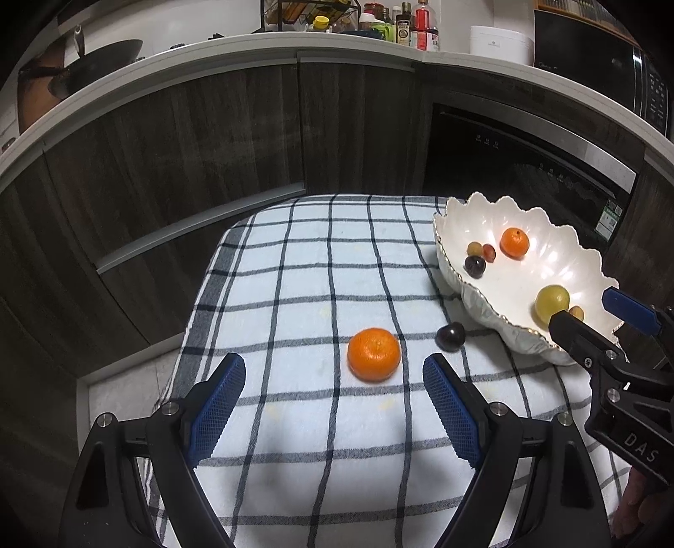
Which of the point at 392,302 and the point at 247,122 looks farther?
the point at 247,122

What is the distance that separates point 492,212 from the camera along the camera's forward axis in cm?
33.1

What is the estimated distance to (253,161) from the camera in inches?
20.43

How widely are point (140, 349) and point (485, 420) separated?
884mm

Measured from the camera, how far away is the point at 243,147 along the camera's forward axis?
485mm

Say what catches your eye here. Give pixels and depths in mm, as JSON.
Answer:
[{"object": "loose mandarin", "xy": [374, 354], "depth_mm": 194}, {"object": "checked cloth", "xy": [295, 422], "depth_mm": 182}]

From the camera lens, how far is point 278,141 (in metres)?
0.516

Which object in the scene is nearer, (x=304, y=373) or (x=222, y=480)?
(x=222, y=480)

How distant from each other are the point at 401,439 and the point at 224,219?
0.575 m

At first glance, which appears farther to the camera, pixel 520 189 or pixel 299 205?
pixel 520 189

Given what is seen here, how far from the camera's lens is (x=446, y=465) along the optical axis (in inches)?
5.90

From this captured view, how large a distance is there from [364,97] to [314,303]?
1.887ft

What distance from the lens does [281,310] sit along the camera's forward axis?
263 millimetres

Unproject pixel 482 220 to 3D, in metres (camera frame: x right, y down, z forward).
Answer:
(0.225, -0.099, 0.332)

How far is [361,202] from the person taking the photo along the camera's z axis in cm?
42.9

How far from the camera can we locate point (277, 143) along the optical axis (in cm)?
51.8

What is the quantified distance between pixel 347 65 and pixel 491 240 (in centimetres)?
51.4

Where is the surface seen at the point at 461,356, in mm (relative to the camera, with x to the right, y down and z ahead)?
(125, 67, 222)
